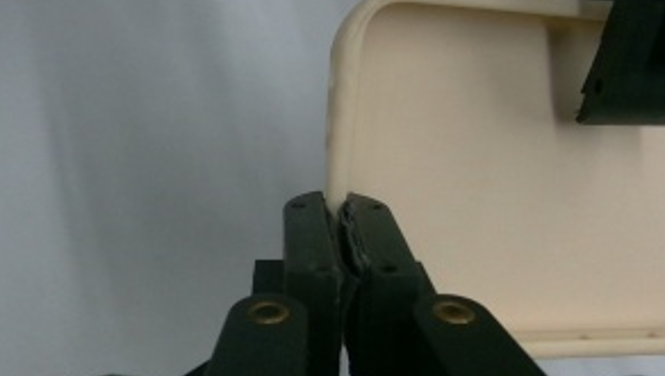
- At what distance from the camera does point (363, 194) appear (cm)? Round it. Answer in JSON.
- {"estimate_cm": 10}
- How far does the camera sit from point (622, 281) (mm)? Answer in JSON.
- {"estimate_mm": 121}
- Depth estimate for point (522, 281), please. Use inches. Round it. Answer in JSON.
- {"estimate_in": 4}
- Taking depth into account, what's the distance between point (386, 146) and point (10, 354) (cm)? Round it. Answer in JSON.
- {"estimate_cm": 11}
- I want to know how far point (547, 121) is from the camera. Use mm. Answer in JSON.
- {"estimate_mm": 107}
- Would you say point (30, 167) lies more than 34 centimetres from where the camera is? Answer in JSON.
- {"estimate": false}
